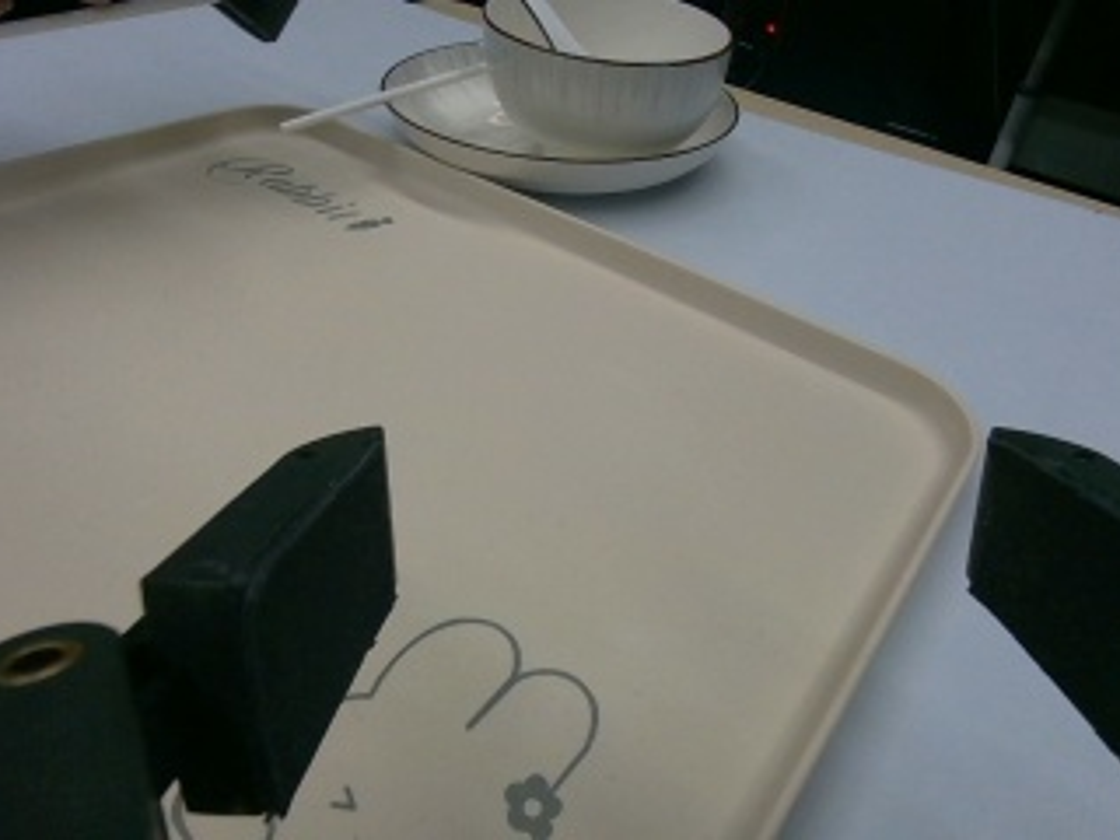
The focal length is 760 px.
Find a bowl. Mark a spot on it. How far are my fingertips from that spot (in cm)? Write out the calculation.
Where the fingertips would meet: pixel (678, 463), depth ≈ 11.2 cm
Bowl: pixel (621, 96), depth ≈ 32.9 cm
Forward = object depth − fingertip depth = 32.9 − 11.2 = 21.7 cm
Right of the fingertips ≈ -0.8 cm
Down from the fingertips ≈ -14.6 cm
Distance = √(forward² + right² + down²) = √(21.7² + (-0.8)² + (-14.6)²) = 26.2 cm
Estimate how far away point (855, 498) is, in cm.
22.8
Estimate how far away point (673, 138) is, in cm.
35.7
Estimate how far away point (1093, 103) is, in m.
1.293
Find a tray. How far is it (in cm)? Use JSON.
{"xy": [194, 292], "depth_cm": 28.0}
